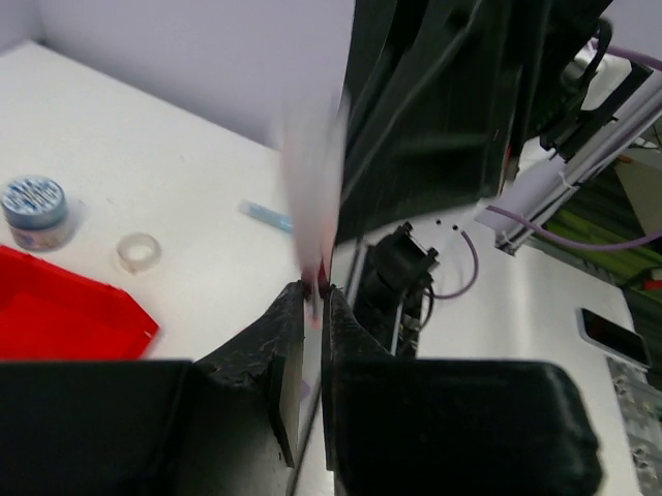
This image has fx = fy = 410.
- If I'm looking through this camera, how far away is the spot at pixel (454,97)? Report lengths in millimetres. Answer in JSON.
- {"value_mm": 149}
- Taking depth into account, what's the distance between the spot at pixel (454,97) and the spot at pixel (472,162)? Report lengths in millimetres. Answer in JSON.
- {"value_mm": 25}
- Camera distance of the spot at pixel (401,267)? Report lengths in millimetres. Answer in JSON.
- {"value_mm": 528}
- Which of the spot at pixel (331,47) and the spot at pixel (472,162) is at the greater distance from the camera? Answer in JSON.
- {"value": "spot at pixel (331,47)"}
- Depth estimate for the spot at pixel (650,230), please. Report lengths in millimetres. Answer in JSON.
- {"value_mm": 2989}
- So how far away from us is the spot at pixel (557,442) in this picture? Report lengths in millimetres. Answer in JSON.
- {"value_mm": 30}
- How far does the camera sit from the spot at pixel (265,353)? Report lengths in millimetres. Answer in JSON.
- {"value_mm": 85}
